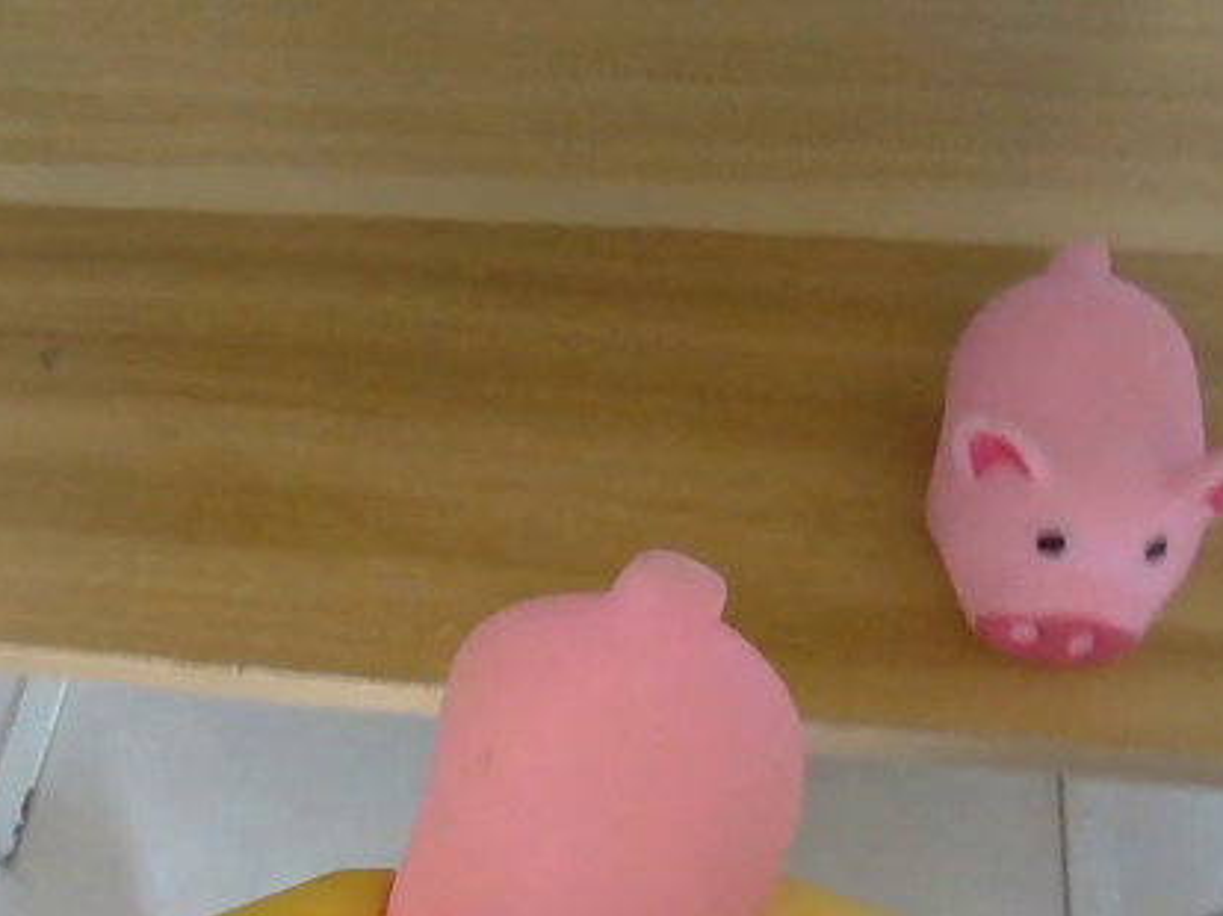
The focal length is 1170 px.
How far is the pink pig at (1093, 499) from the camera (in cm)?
14.3
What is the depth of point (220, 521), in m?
0.163
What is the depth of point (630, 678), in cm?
8.4
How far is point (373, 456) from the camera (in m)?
0.166
